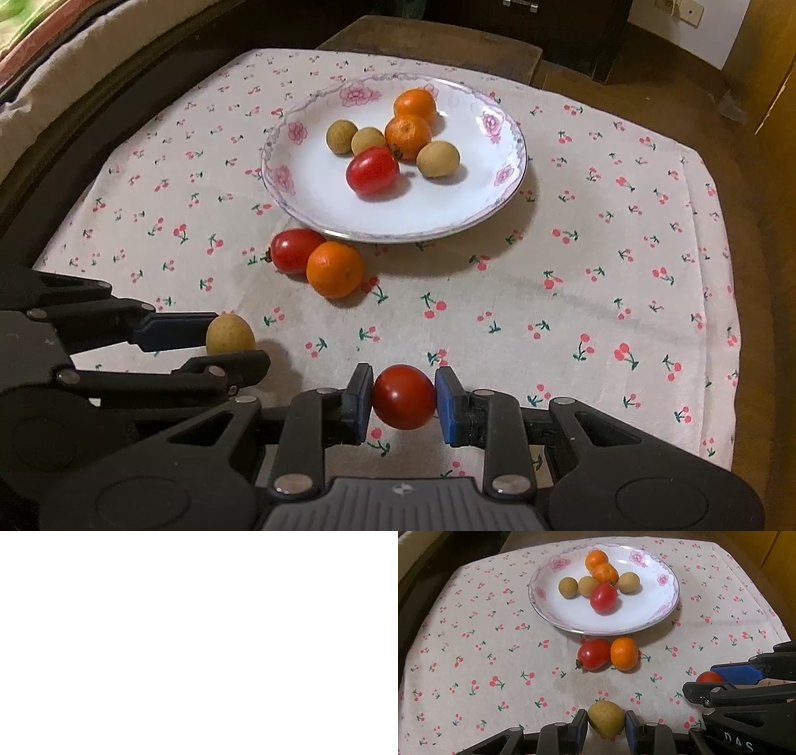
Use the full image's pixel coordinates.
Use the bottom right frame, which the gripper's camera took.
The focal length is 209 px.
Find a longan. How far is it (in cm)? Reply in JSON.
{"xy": [606, 722], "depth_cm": 14.4}
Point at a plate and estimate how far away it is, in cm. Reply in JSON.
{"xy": [564, 616], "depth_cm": 23.5}
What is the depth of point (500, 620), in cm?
24.3
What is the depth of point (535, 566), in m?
0.30
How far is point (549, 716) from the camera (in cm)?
18.9
